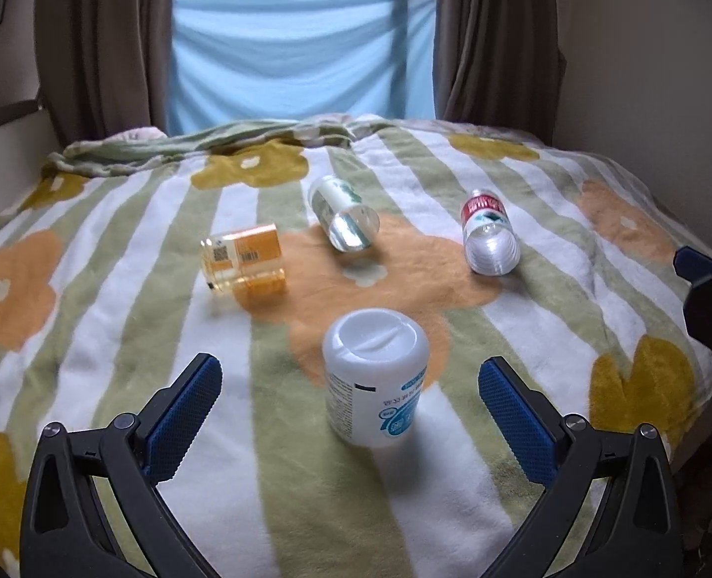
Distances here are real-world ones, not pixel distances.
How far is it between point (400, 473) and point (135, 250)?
1.327 ft

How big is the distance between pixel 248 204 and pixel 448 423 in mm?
402

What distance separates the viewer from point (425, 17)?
0.852 metres

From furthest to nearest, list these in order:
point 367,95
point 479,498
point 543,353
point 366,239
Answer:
1. point 367,95
2. point 366,239
3. point 543,353
4. point 479,498

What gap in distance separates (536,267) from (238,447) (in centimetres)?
35.6

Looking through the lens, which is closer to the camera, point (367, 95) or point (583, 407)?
point (583, 407)

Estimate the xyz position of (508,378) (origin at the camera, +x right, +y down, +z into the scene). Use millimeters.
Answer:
(54, 32, 96)

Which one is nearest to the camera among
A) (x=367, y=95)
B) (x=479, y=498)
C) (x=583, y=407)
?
(x=479, y=498)

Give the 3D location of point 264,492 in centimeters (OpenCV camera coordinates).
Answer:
(-5.6, 12.9, 15.5)

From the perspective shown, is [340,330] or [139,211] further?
[139,211]

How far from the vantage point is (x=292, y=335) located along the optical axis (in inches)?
10.33

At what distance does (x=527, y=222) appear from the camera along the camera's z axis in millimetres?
385

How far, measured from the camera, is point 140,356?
22.5 cm

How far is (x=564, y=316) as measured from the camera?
26.4 cm

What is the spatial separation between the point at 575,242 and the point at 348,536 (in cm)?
42.2

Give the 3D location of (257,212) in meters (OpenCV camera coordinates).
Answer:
(-0.142, -0.111, 0.419)

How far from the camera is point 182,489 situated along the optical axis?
0.476ft

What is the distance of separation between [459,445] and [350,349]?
0.112 meters

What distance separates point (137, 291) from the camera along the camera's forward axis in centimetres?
28.5

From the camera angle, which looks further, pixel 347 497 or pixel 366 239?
pixel 366 239

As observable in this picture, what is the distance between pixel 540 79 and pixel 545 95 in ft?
0.266

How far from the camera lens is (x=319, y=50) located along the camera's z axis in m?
0.894

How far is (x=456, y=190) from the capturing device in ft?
1.458
